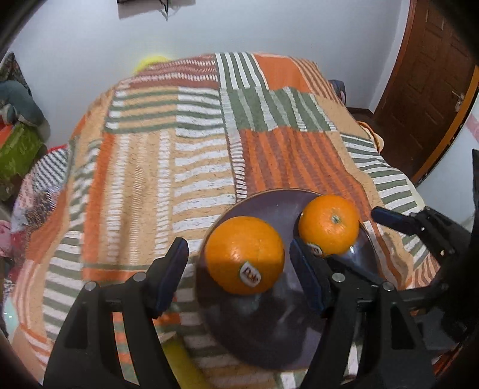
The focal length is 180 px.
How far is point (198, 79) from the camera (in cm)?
30.5
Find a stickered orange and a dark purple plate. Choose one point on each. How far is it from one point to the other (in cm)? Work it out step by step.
Stickered orange: at (245, 255), depth ≈ 12.5 cm
Dark purple plate: at (269, 335), depth ≈ 13.0 cm
Gap in the image plane ≈ 9.0 cm
Depth gap = 13.0 - 12.5 = 0.5 cm
Distance = √(gap in the image plane² + depth gap²) = √(9.0² + 0.5²) = 9.0 cm
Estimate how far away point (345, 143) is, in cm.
29.6
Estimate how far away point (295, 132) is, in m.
0.285
